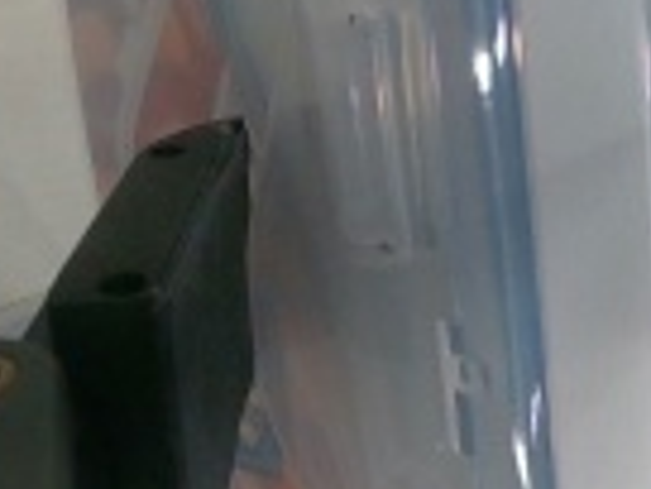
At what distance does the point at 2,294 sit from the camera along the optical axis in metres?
0.15

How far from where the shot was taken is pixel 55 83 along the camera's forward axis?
6.50 inches

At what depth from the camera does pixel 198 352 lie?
0.284 ft

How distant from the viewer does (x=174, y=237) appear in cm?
8.7

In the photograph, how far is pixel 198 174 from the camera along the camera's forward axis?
3.85 inches

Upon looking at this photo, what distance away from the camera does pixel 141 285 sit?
8.1 centimetres
